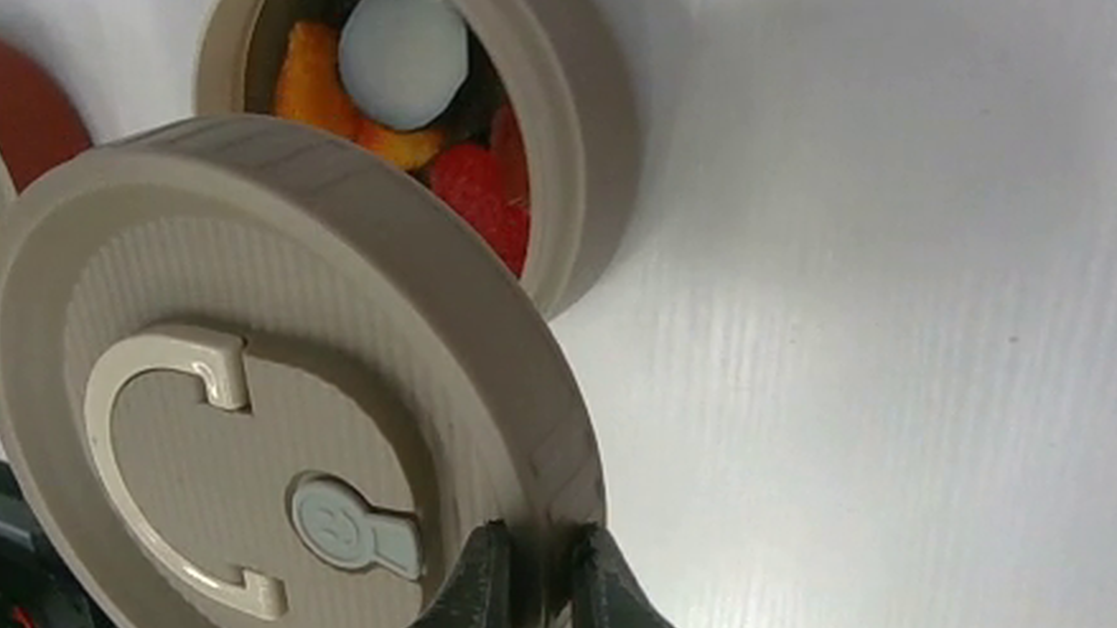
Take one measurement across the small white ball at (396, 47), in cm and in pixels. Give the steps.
Physical size ~ 3.2 cm
Endpoints: (356, 8), (450, 101)
Apparent size = sqrt((450 - 356)**2 + (101 - 8)**2) = 132 px
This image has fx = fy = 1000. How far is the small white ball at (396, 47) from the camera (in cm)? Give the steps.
Distance = focal length * physical size / apparent size = 1000 * 3.2 / 132 = 24.2 cm
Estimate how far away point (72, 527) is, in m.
0.191
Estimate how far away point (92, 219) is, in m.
0.152
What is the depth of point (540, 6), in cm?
22.1
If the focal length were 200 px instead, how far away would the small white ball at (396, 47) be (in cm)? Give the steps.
Distance = focal length * physical size / apparent size = 200 * 3.2 / 132 = 4.8 cm
